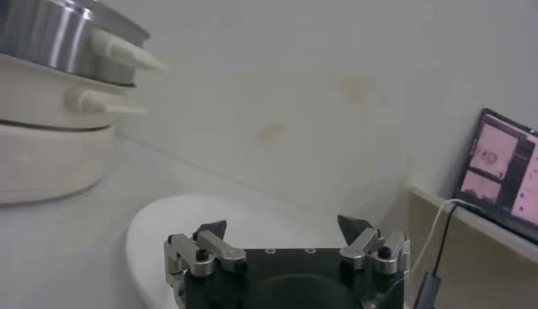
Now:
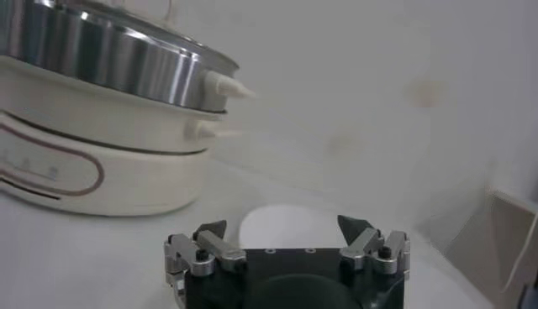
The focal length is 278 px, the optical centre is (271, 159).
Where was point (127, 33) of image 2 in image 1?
out of view
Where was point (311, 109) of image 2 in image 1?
[244, 96]
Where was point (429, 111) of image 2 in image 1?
[359, 107]
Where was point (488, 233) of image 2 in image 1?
[403, 224]
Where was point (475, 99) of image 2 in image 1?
[399, 99]
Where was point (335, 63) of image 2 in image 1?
[271, 50]
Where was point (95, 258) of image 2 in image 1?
out of view
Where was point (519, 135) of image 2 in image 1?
[432, 136]
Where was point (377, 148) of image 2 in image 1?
[308, 140]
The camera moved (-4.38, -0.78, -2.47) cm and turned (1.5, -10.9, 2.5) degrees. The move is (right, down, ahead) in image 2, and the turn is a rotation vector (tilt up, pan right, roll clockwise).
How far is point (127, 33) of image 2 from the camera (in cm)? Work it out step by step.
In image 1: out of view, so can't triangulate
Depth ≈ 25.9 cm
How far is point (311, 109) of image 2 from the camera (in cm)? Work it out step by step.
In image 1: (244, 96)
Lens distortion: small
Without the rotation = (244, 96) rotated by (-1.5, 10.9, -2.5) degrees = (294, 104)
Shift in x = 294 - 311 = -17 px
Pixels from centre = 294 - 271 = 23 px
Depth = (focal length · move right - pixels from centre · move ahead) / shift = (278 · (-4.38) - 23 · (-2.47)) / (-17) = (-1217.64 - (-56.81)) / (-17) = -1160.83 / (-17) = 68.3 cm
